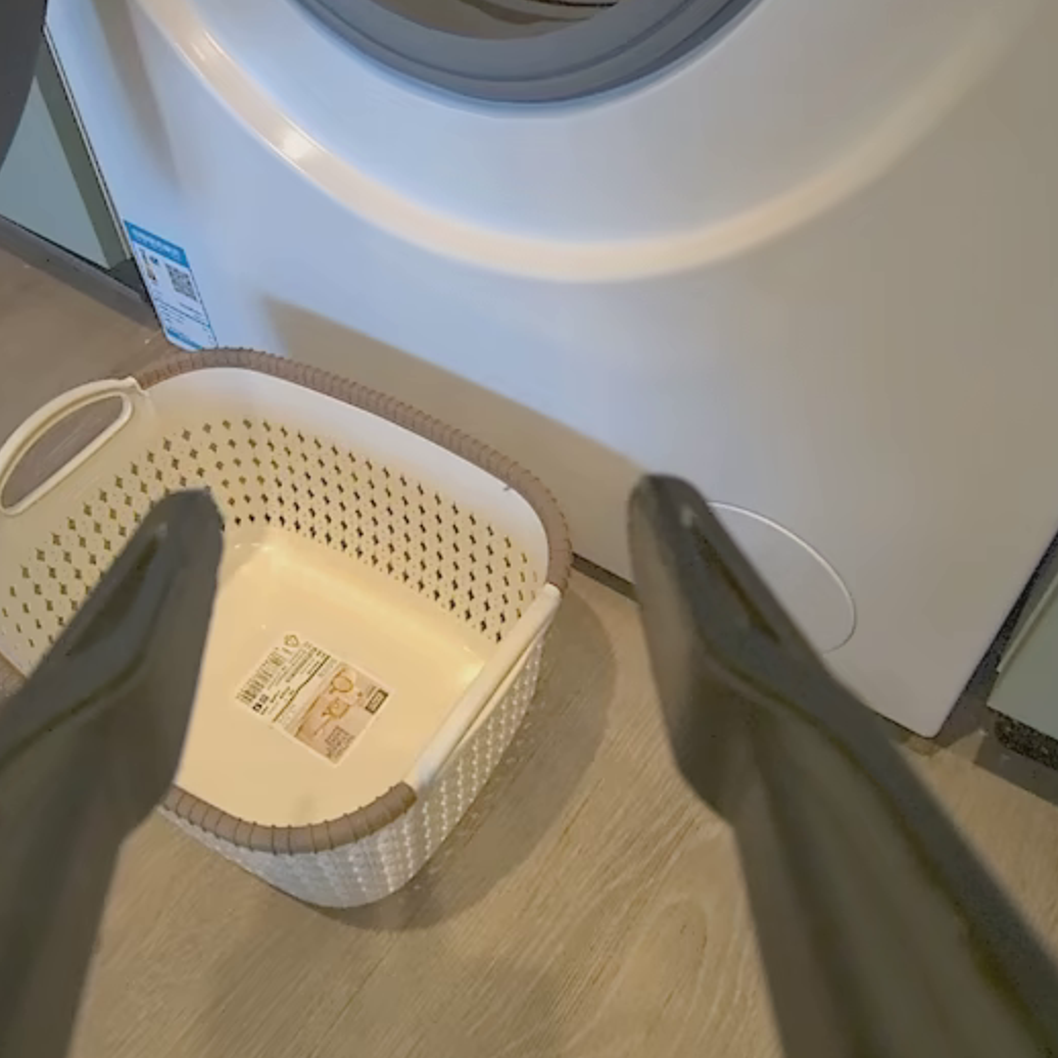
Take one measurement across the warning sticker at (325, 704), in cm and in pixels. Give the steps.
True span ≈ 7.6 cm
Edges: (262, 662), (364, 730)
Span in the image = √((364 - 262)² + (730 - 662)²) = 123 px
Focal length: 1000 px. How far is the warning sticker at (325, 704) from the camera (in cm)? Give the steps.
Distance from the camera = focal length × true span / span in the image = 1000 × 7.6 / 123 = 61.8 cm
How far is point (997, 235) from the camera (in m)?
0.319
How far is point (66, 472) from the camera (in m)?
0.562
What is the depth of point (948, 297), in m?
0.344
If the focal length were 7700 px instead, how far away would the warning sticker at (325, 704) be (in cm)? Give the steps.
Distance from the camera = focal length × true span / span in the image = 7700 × 7.6 / 123 = 475.8 cm
